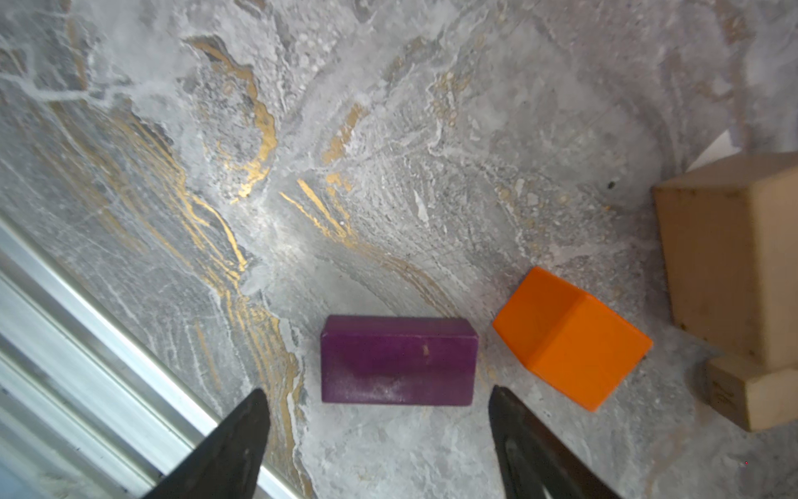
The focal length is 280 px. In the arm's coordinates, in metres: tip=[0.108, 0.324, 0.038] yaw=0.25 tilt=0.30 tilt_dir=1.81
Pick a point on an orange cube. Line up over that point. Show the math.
Orange cube: at (570, 339)
Going straight down, the gripper lands at: (384, 385)
Offset right in the picture ~ 0.058 m
Offset up in the picture ~ 0.024 m
Picture right, in the arm's axes = (cos(yaw), sin(yaw)) = (cos(0.25), sin(0.25)) = (0.969, 0.247)
Picture up, in the arm's axes = (-sin(yaw), cos(yaw)) = (-0.247, 0.969)
Move = offset right * picture right + offset up * picture up = 0.058 * (0.969, 0.247) + 0.024 * (-0.247, 0.969) = (0.050, 0.038) m
Target = tip + move = (0.108, 0.324) + (0.050, 0.038) = (0.158, 0.362) m
Distance to move = sqrt(0.050**2 + 0.038**2) = 0.063 m
Lined up already (within 0.02 m)? 0.063 >= 0.02, so no
